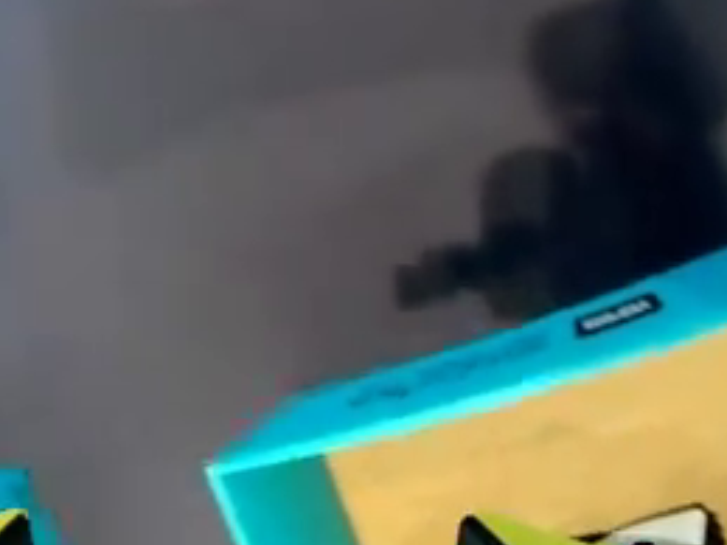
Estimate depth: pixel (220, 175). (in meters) 0.480 meters
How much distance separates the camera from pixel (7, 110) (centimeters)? 55.1 centimeters
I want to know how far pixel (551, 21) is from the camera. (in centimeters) 38.3 centimeters
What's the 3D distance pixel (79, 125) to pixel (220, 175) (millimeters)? 172 millimeters
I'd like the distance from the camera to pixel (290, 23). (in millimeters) 442 millimeters
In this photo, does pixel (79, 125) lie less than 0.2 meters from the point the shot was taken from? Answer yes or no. no
